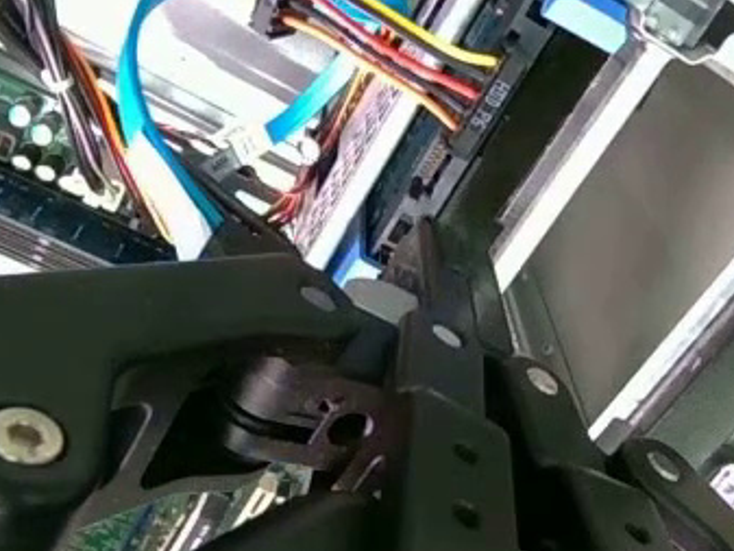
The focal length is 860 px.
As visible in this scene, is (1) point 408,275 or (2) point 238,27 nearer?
(1) point 408,275

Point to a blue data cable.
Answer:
(131, 75)

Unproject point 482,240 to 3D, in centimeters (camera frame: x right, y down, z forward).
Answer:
(2.7, -0.8, 20.0)

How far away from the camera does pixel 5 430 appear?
70 millimetres

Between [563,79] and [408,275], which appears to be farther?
[563,79]

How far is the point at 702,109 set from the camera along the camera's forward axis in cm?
27.0

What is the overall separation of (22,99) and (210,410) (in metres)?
0.251

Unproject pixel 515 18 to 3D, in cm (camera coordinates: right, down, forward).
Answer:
(3.0, -5.2, 17.7)

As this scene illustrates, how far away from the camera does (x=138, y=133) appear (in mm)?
149

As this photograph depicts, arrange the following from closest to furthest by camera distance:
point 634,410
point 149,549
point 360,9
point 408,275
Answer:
1. point 408,275
2. point 360,9
3. point 634,410
4. point 149,549

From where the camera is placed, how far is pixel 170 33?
328mm

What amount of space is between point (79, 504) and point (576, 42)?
14.5cm

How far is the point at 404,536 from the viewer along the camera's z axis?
2.99 inches

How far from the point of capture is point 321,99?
27.7cm

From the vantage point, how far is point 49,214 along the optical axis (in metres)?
0.326

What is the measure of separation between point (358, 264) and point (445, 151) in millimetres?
33

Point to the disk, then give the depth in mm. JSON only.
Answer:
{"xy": [665, 231], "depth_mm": 259}

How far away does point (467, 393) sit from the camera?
112 mm

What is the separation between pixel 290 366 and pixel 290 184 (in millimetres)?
187
